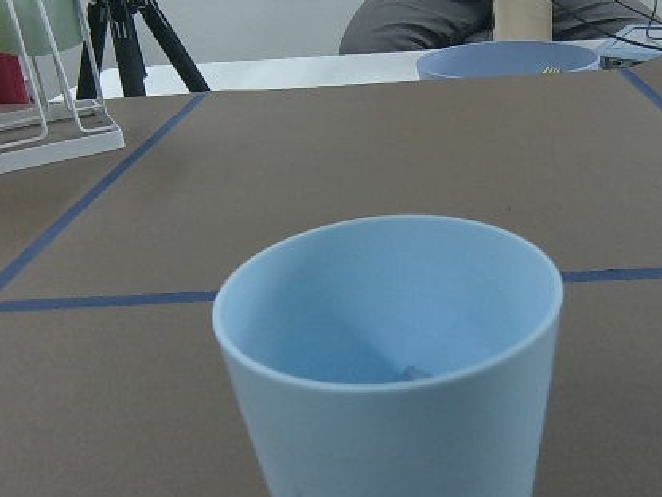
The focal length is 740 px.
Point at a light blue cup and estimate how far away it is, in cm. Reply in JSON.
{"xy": [387, 341], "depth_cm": 20.3}
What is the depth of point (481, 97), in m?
0.635
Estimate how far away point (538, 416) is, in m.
0.158
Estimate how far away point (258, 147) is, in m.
0.544
